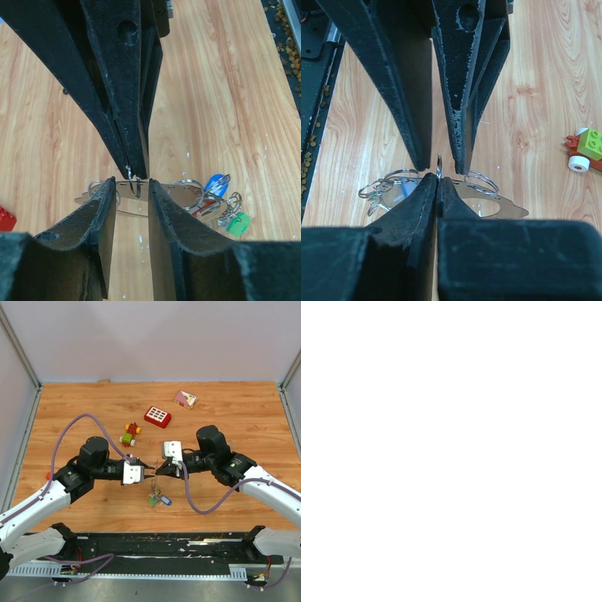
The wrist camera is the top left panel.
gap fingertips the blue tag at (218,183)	20 cm.
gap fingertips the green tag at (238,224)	20 cm.
